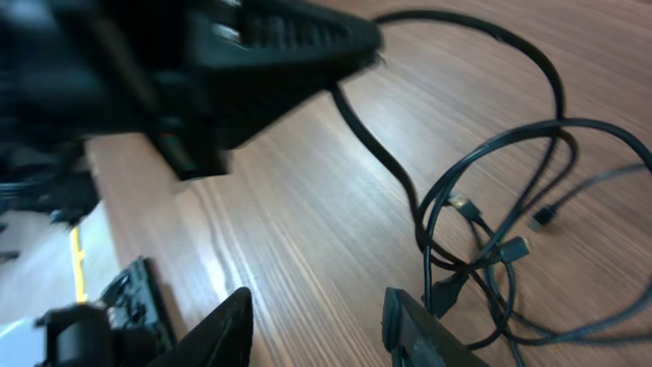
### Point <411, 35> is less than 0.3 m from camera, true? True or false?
False.

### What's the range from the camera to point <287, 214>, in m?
0.470 m.

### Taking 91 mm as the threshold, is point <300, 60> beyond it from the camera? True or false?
True.

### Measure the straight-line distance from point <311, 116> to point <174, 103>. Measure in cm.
41.2 cm.

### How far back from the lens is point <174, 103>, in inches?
4.6 in.

